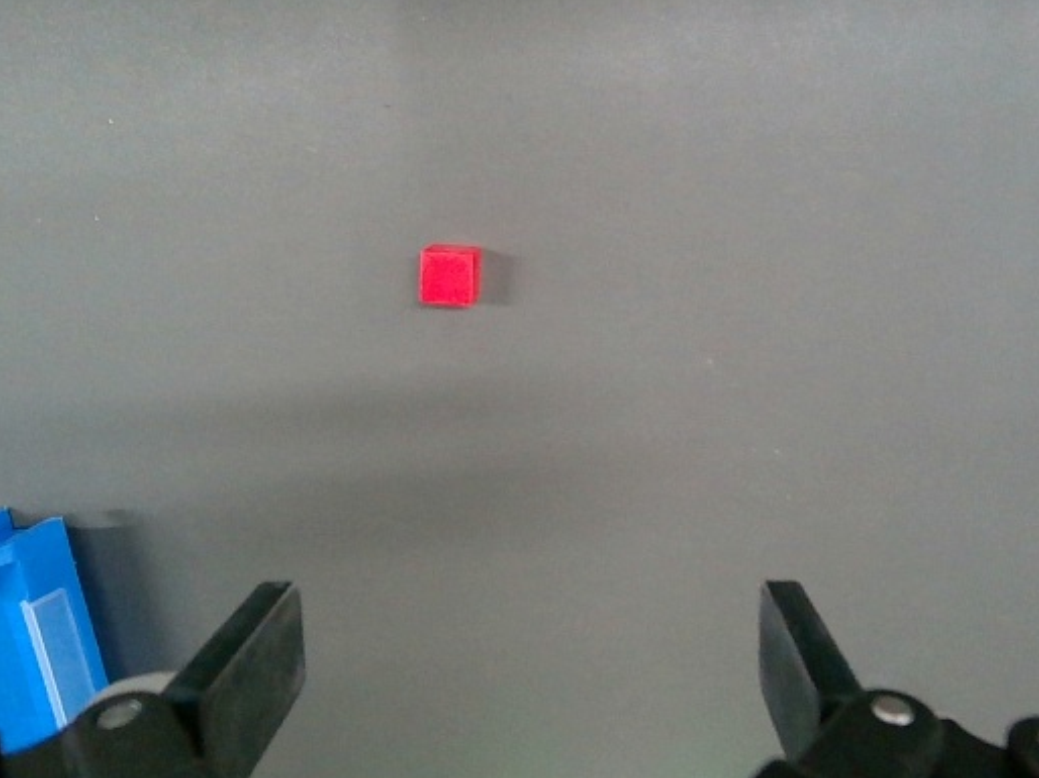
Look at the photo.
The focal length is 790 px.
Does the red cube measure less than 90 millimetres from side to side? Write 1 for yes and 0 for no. 1
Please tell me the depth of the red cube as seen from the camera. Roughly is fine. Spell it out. five hundred twenty-seven millimetres
